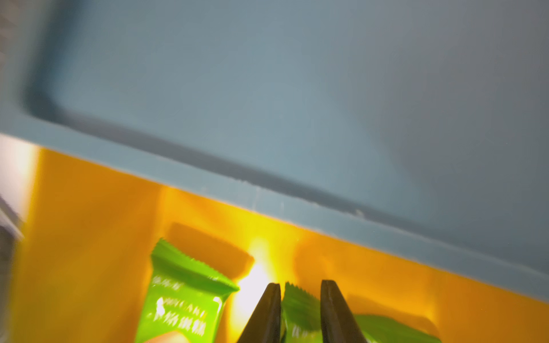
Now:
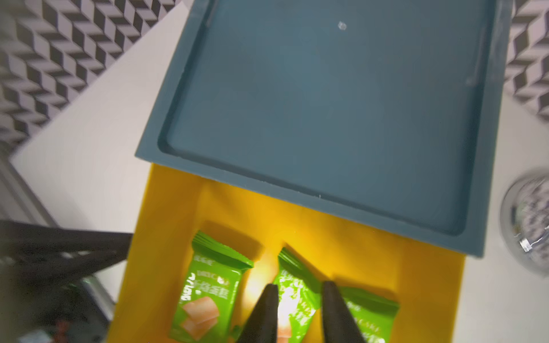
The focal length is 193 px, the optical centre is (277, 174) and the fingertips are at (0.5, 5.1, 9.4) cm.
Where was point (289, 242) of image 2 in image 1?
[289, 252]
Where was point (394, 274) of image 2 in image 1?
[432, 299]
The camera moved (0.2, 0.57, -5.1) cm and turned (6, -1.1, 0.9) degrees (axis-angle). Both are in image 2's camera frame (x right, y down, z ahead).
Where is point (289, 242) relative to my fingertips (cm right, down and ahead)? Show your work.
In image 1: (289, 252)
Lens distortion: small
Corrected for the turn = (289, 252) rotated by (-6, 1.1, -0.9) degrees = (295, 277)
Disparity in y = 277 - 242 = 35 px
Pixels from centre = 277 - 174 = 103 px
Depth = (focal length * move down - pixels from centre * move ahead) / disparity = (193 * 0.57 - 103 * (-5.1)) / 35 = (110.01 - (-525.3)) / 35 = 635.31 / 35 = 18.2 cm
Right of the camera ≈ 1.1 cm
Down from the camera ≈ 5.9 cm
Offset = (right, down, depth) - fingertips = (1.1, 5.9, 18.2) - (0.5, 5.1, 9.4) = (0.6, 0.8, 8.8) cm
Between the fingers? no
